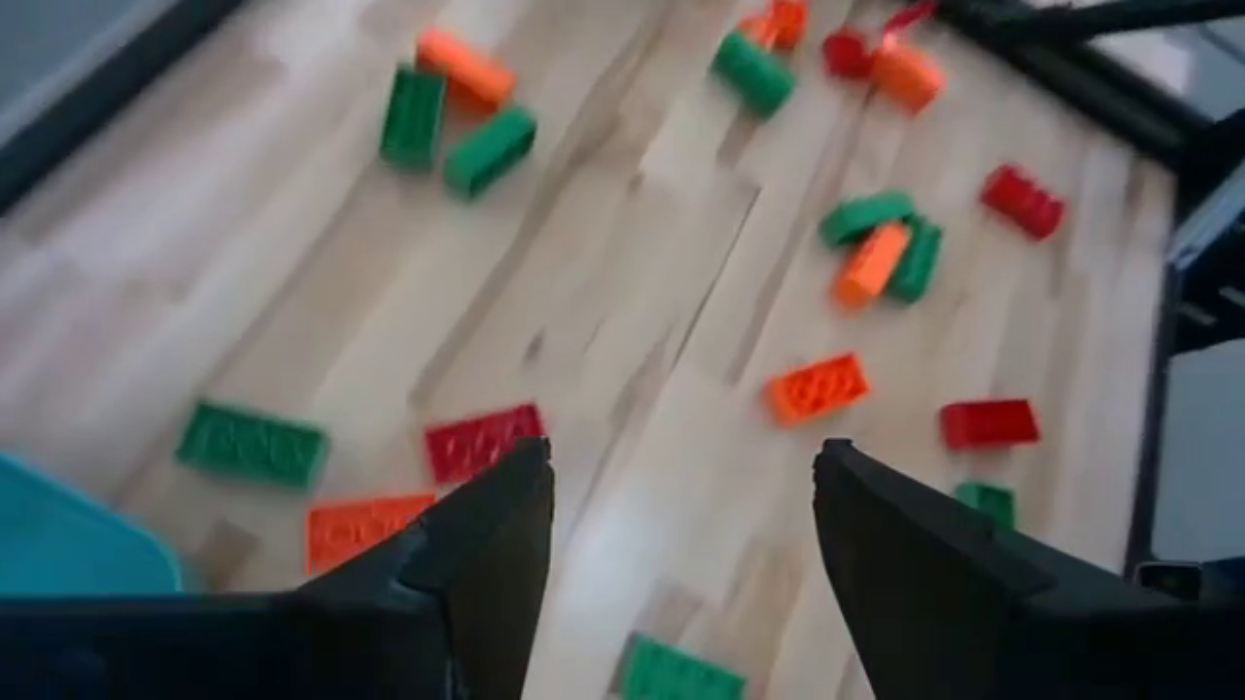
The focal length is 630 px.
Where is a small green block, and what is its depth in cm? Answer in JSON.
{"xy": [749, 69], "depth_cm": 47.3}
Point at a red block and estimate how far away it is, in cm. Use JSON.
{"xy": [983, 424], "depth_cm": 43.2}
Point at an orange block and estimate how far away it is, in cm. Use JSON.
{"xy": [810, 391], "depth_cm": 40.6}
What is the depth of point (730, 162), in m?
0.473
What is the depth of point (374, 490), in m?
0.342
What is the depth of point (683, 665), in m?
0.339
